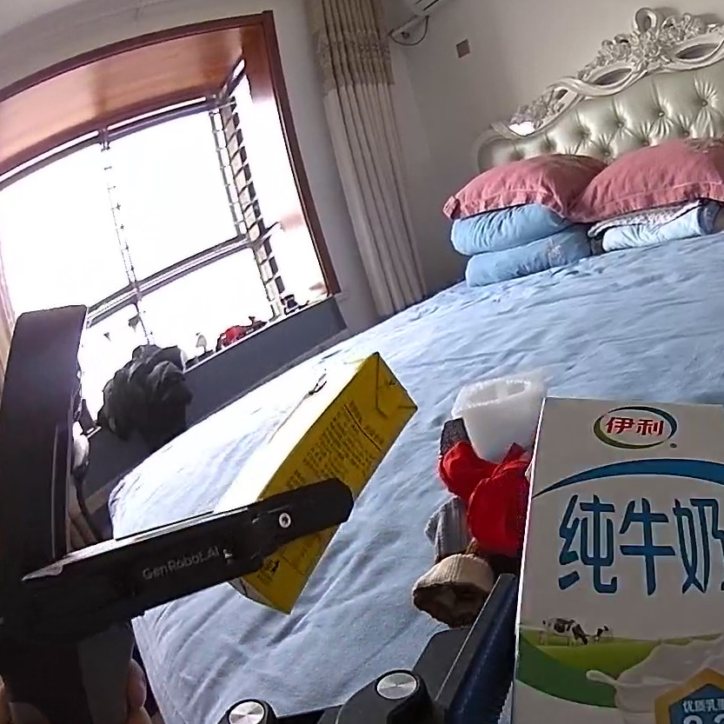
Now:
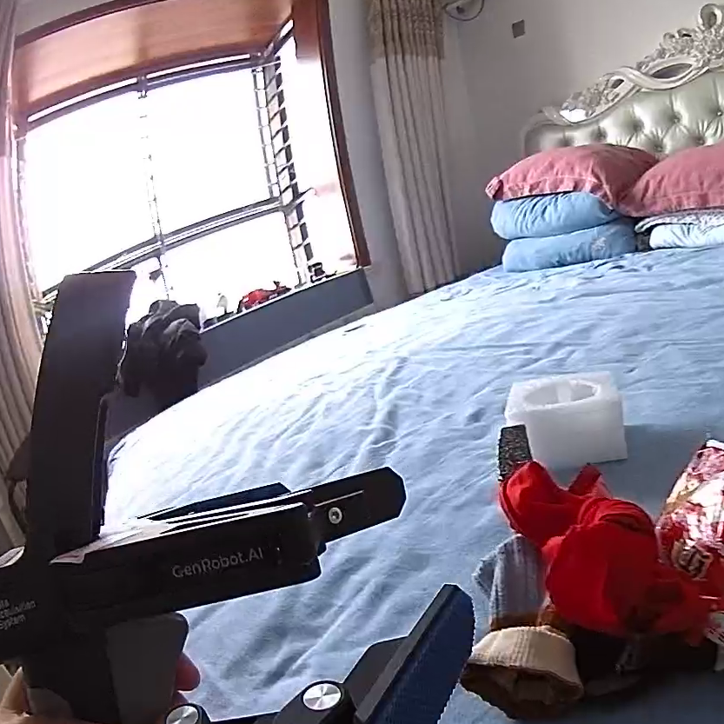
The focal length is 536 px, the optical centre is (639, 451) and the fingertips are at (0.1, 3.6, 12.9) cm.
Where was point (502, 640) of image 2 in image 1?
[441, 566]
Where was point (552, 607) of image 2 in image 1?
[477, 543]
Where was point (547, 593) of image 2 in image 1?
[473, 534]
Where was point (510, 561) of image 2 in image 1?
[449, 515]
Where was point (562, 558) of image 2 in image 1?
[489, 510]
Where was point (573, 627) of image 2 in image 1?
[494, 556]
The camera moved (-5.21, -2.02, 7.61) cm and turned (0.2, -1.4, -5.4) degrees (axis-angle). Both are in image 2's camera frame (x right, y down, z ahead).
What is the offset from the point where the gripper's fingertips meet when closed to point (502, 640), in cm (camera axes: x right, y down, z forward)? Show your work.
In image 1: (441, 566)
Lens distortion: significant, but it mostly cancels in the depth
Without the rotation = (441, 566) rotated by (-0.2, 1.4, 5.4) degrees = (446, 549)
Disparity in y = 549 − 640 = -91 px
Pixels from centre = 549 − 451 = 98 px
Depth = (focal length × move down − pixels from centre × move ahead) ÷ disparity = (536 × (-2.02) − 98 × 7.61) ÷ (-91) = (-1082.72 − 745.78) ÷ (-91) = -1828.5 ÷ (-91) = 20.1 cm
Right of the camera ≈ -5.5 cm
Down from the camera ≈ 7.6 cm
From the fingertips = (right, down, depth) − fingertips = (-5.5, 7.6, 20.1) − (0.1, 3.6, 12.9) = (-5.6, 4.0, 7.2) cm
Is that point where the fingertips would close? no
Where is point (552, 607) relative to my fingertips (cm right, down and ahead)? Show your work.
In image 1: (477, 543)
Lens distortion: small
Without the rotation = (477, 543) rotated by (-0.2, 1.4, 5.4) degrees = (483, 529)
Disparity in y = 529 − 607 = -78 px
Pixels from centre = 529 − 451 = 78 px
Depth = (focal length × move down − pixels from centre × move ahead) ÷ disparity = (536 × (-2.02) − 78 × 7.61) ÷ (-78) = (-1082.72 − 593.58) ÷ (-78) = -1676.3 ÷ (-78) = 21.5 cm
Right of the camera ≈ -3.6 cm
Down from the camera ≈ 6.5 cm
From the fingertips = (right, down, depth) − fingertips = (-3.6, 6.5, 21.5) − (0.1, 3.6, 12.9) = (-3.7, 2.9, 8.6) cm
Is that point where the fingertips would close? no
